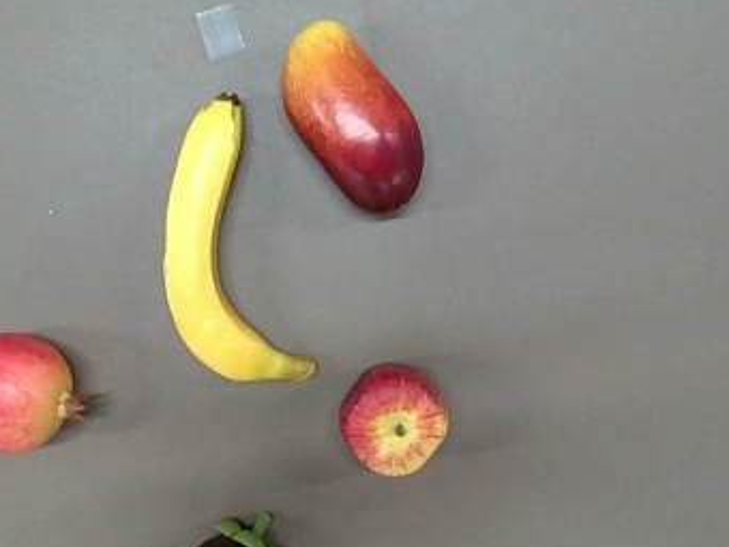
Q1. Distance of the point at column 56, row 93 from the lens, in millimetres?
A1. Maybe 538 millimetres.

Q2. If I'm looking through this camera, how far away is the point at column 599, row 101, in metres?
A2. It's about 0.551 metres away.

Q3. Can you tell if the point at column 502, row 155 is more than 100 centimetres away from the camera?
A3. No

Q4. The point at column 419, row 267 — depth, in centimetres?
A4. Roughly 56.0 centimetres from the viewpoint.

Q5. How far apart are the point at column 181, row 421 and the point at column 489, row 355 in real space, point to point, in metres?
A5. Estimated: 0.217 metres.

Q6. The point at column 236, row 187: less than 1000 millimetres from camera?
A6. Yes

